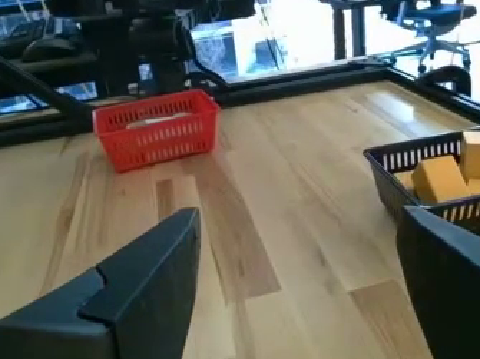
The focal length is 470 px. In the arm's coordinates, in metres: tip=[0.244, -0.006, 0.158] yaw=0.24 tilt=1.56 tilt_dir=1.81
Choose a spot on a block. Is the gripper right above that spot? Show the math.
Block: pixel (442, 188)
Going straight down, the gripper lands: below the picture
Gap right in the picture ≈ 0.122 m
Gap up in the picture ≈ 0.245 m
Picture right, in the arm's axes = (cos(yaw), sin(yaw)) = (cos(0.24), sin(0.24)) = (0.971, 0.238)
Picture up, in the arm's axes = (-sin(yaw), cos(yaw)) = (-0.238, 0.971)
Move = gap right · picture right + gap up · picture up = 0.122 · (0.971, 0.238) + 0.245 · (-0.238, 0.971) = (0.060, 0.267) m
Goal = tip + move = (0.244, -0.006) + (0.060, 0.267) = (0.304, 0.261) m
Length of the move = √(0.060² + 0.267²) = 0.274 m
Lined up (within 0.02 m)? 0.274 ≥ 0.02, so no
